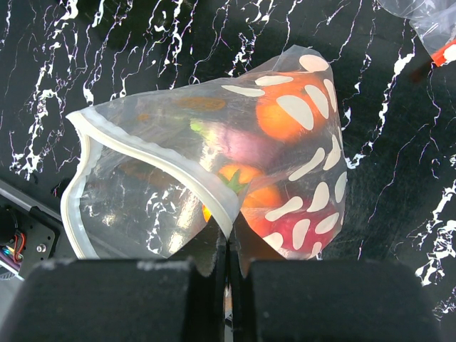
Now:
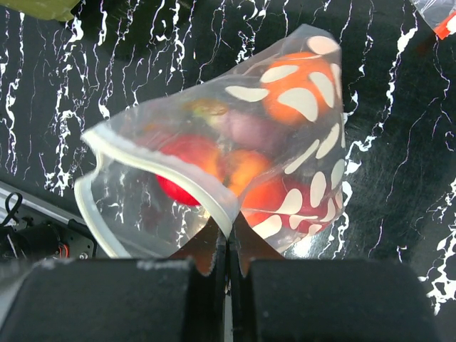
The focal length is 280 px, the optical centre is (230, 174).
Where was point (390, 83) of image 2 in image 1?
[383, 104]
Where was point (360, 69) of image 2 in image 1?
[356, 86]
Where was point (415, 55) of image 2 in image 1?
[410, 79]
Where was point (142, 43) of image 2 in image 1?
[138, 31]
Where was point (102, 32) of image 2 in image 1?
[98, 14]
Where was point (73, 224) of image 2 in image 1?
[35, 211]
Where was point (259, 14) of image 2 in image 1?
[262, 19]
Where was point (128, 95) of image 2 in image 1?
[116, 82]
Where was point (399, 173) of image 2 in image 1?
[383, 195]
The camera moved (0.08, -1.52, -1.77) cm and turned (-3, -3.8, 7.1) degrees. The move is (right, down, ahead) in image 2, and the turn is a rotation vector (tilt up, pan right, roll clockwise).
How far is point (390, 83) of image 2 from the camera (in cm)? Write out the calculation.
In image 1: (383, 104)
Lens distortion: small
With the camera's turn undone = (383, 104) rotated by (3, 3.8, -7.1) degrees = (399, 64)
Disparity in y = 64 − 83 = -19 px
Pixels from centre = 64 − 174 = -110 px
Depth = (focal length × move down − pixels from centre × move ahead) ÷ disparity = (280 × (-1.52) − (-110) × (-1.77)) ÷ (-19) = (-425.6 − 194.7) ÷ (-19) = -620.3 ÷ (-19) = 32.6 cm
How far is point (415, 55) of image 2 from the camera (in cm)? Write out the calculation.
In image 1: (410, 79)
Lens distortion: small
With the camera's turn undone = (410, 79) rotated by (3, 3.8, -7.1) degrees = (427, 33)
Disparity in y = 33 − 55 = -22 px
Pixels from centre = 33 − 174 = -141 px
Depth = (focal length × move down − pixels from centre × move ahead) ÷ disparity = (280 × (-1.52) − (-141) × (-1.77)) ÷ (-22) = (-425.6 − 249.57) ÷ (-22) = -675.17 ÷ (-22) = 30.7 cm
